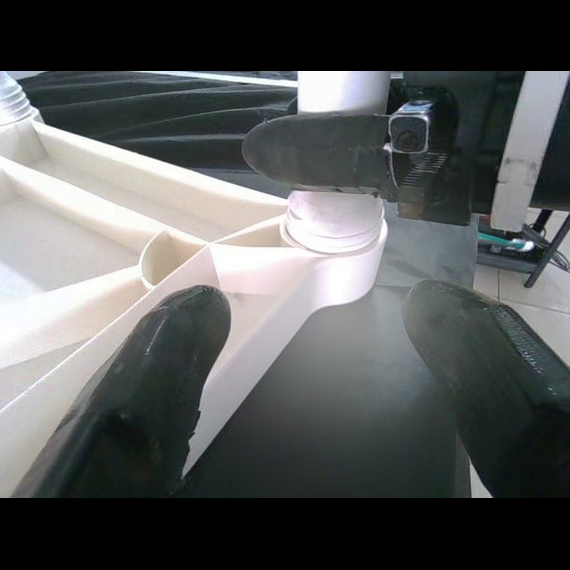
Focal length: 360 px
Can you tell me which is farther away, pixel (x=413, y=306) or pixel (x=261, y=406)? pixel (x=261, y=406)
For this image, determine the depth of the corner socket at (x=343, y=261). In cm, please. about 19.2 cm
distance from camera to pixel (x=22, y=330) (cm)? about 16.6 cm
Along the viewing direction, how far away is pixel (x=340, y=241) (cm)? about 18.7 cm
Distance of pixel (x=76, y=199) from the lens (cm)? about 25.1 cm
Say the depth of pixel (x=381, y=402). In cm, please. about 16.8 cm
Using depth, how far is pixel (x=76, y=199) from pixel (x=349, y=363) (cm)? about 21.4 cm
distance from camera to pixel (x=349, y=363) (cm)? about 18.4 cm
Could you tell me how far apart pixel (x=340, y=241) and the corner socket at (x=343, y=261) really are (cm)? about 1.2 cm
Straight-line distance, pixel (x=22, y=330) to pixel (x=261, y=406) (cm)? about 11.5 cm
